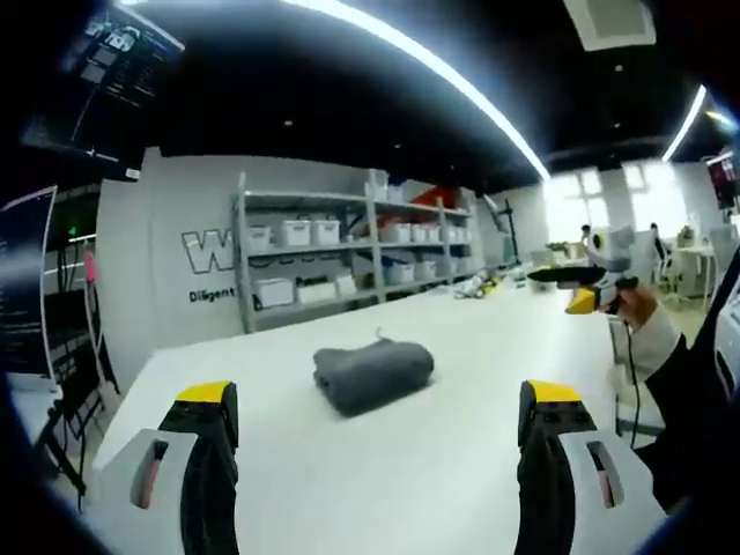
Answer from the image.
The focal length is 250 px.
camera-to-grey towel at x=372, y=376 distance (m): 0.4
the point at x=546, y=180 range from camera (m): 4.4
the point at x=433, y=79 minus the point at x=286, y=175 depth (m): -1.0
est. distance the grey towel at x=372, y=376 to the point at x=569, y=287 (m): 0.4
